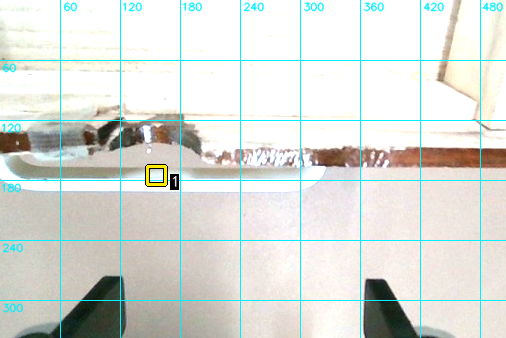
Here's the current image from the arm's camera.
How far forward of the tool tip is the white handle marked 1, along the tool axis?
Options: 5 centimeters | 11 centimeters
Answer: 5 centimeters
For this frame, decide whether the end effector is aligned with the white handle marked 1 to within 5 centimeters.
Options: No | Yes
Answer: No
